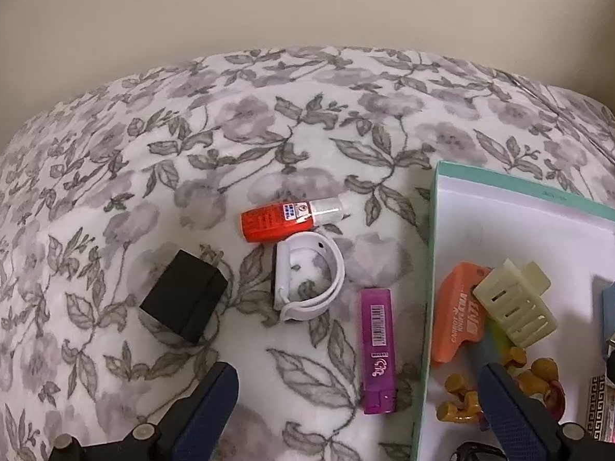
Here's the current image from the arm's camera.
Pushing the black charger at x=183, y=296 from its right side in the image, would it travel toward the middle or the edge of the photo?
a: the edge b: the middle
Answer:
a
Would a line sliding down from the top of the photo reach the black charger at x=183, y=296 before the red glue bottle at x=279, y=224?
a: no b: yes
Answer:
a
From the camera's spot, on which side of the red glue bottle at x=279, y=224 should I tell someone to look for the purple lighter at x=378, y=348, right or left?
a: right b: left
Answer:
a
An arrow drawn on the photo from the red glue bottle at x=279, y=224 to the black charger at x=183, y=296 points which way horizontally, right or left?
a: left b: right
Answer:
a
